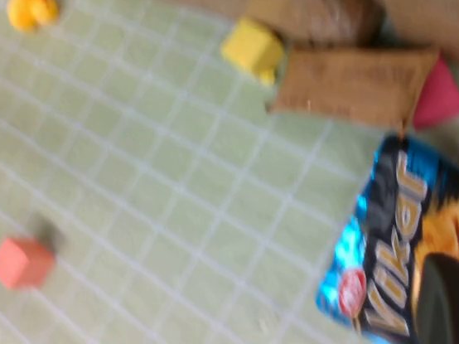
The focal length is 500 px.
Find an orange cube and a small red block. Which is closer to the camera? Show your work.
Orange cube: at (22, 261), depth ≈ 47.8 cm
Small red block: at (437, 104), depth ≈ 37.0 cm
Compare the depths: 37.0 < 47.8
Closer: small red block
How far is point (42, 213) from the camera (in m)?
0.517
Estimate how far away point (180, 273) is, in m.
0.442
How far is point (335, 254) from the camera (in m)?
0.364
